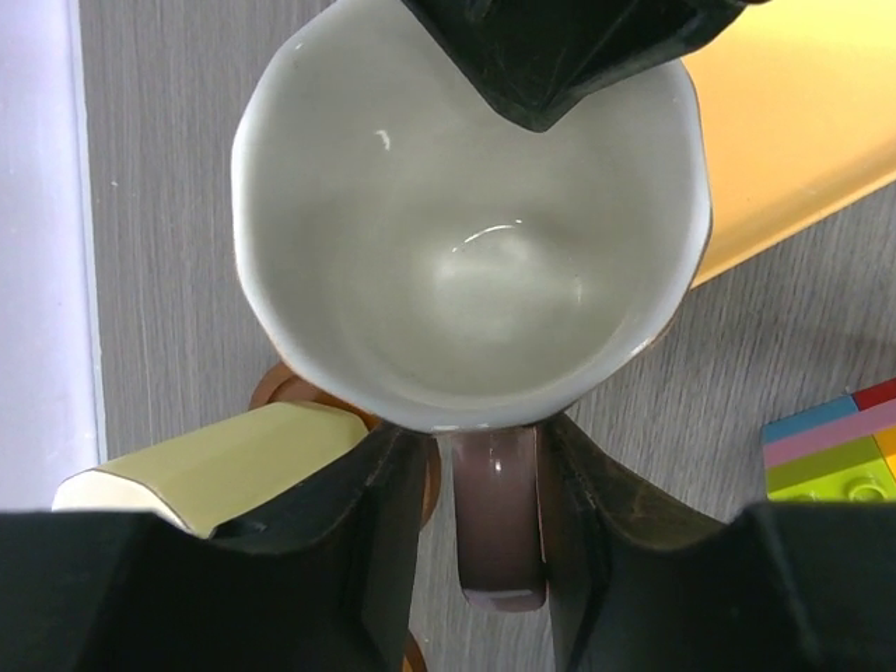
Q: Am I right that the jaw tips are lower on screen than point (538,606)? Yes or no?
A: No.
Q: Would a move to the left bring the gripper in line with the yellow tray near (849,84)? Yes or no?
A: No
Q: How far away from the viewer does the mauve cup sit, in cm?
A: Roughly 13.6 cm from the viewpoint.
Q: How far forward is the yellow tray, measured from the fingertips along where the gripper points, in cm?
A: 10.2 cm from the fingertips.
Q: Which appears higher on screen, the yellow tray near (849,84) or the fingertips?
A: In the picture, the yellow tray near (849,84) appears higher than the fingertips.
